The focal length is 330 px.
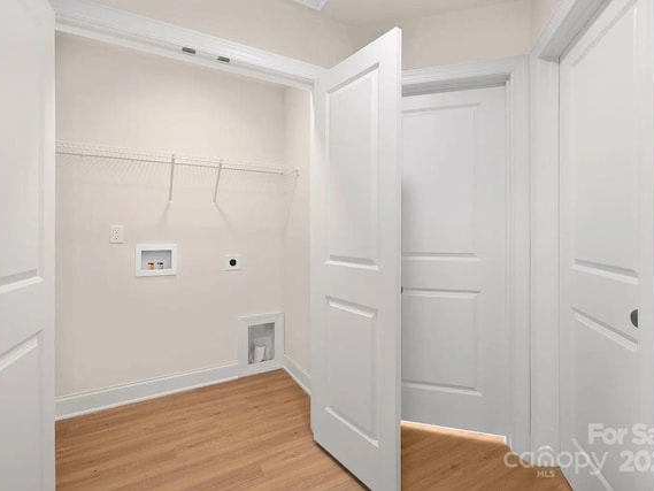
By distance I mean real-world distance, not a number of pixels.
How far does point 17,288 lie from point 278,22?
1.68 m

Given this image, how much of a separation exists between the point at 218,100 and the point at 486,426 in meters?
2.96

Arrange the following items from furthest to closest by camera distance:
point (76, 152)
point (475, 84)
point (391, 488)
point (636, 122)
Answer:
point (76, 152) > point (475, 84) > point (391, 488) > point (636, 122)

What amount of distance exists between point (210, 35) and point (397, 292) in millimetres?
1504

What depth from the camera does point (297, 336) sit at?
2.79 meters

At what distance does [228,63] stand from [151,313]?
5.96 ft

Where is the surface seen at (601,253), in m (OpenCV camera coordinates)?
(1.05, 0.03, 1.24)

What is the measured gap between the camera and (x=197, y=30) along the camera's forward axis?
5.29 feet

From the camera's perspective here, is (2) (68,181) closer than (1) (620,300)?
No

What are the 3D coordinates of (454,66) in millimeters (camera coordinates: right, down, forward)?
(699, -978, 1800)

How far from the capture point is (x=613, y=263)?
1172mm

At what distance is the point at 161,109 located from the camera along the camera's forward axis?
253cm

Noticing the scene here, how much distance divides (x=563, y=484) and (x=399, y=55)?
2059 mm

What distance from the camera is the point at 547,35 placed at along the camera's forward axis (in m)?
1.45

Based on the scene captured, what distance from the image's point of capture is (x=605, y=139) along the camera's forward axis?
1.23 m

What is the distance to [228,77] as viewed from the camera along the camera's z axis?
9.08 feet

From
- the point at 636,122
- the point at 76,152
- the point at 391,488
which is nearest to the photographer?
the point at 636,122

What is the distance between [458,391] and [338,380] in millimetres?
766

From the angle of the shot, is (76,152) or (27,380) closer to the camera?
(27,380)

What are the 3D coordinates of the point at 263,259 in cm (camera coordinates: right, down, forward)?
(-55, 12, 296)

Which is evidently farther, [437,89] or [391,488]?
[437,89]

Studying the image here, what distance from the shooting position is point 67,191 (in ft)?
7.37

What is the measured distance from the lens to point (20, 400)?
3.43ft
